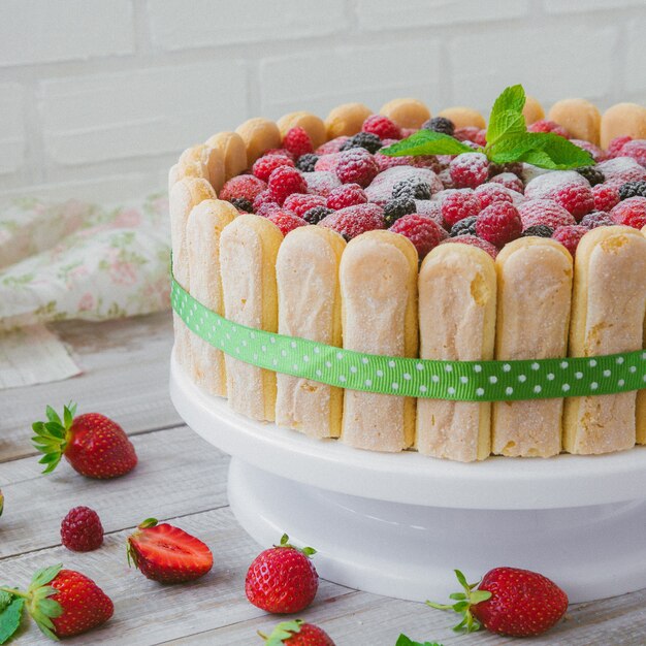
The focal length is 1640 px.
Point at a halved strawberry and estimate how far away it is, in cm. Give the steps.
Pixel: (167, 553)
Endpoints: (128, 540), (212, 567)
Size in the image = sqrt((212 - 128)^2 + (567 - 540)^2) = 88 px
True size: about 3.4 cm
Distance from the camera = focal length * true size / size in the image = 1640 * 3.4 / 88 = 63.4 cm
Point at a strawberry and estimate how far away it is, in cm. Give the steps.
Pixel: (508, 603)
Endpoints: (426, 603), (567, 603)
Size in the image = 567 - 426 = 141 px
True size: about 5.1 cm
Distance from the camera = focal length * true size / size in the image = 1640 * 5.1 / 141 = 59.3 cm
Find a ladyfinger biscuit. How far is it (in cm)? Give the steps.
Pixel: (379, 334)
Endpoints: (379, 231), (379, 450)
Size in the image = 450 - 231 = 219 px
True size: about 7.9 cm
Distance from the camera = focal length * true size / size in the image = 1640 * 7.9 / 219 = 59.2 cm
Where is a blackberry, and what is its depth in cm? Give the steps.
Pixel: (362, 142)
Endpoints: (338, 149), (381, 141)
Size in the image = sqrt((381 - 338)^2 + (149 - 141)^2) = 44 px
True size: about 1.9 cm
Distance from the camera = focal length * true size / size in the image = 1640 * 1.9 / 44 = 70.8 cm
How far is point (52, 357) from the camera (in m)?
0.868
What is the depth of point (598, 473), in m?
0.590
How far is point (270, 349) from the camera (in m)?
0.613
